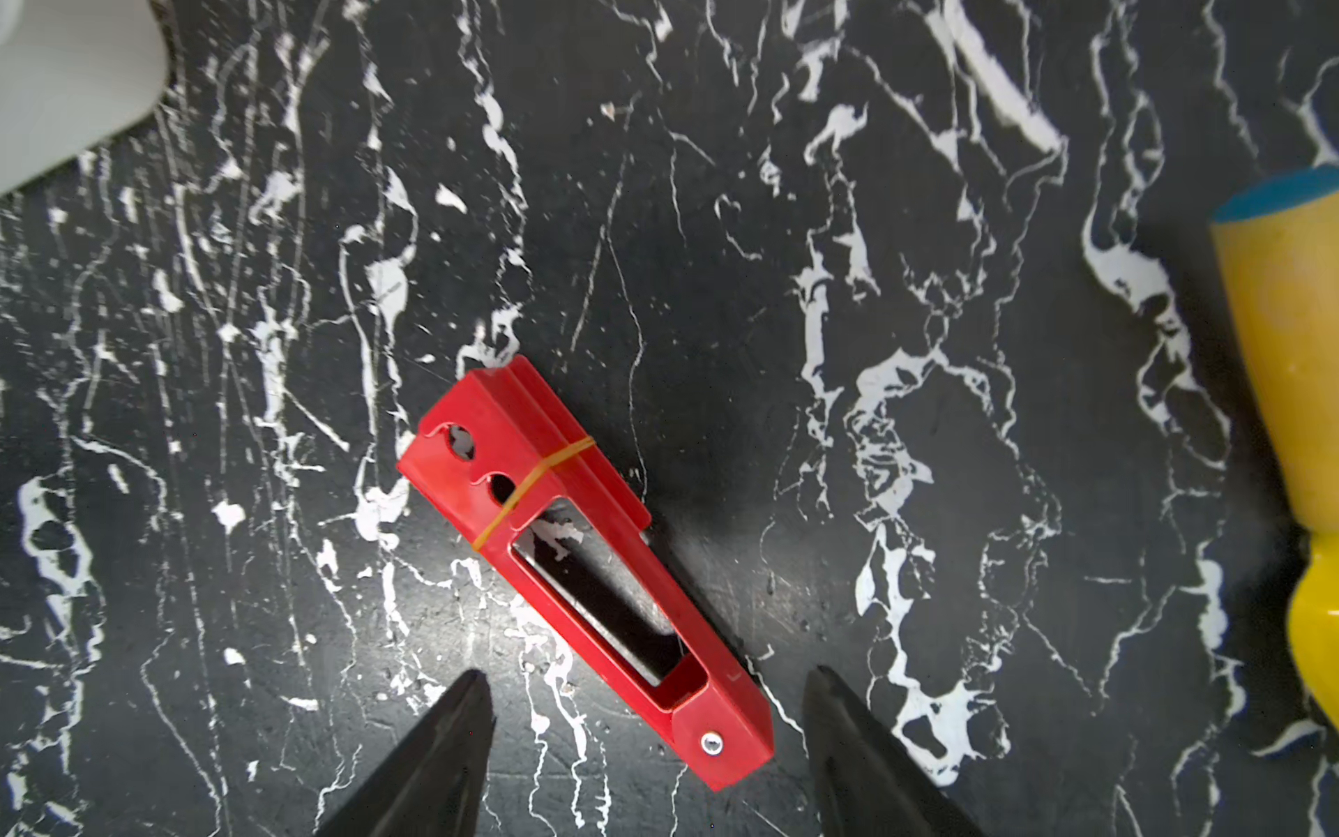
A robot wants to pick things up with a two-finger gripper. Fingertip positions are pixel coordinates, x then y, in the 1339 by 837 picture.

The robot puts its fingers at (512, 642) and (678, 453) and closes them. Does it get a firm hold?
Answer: Yes

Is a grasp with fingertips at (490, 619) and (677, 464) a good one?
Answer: Yes

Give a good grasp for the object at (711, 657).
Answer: [[540, 635], [667, 492]]

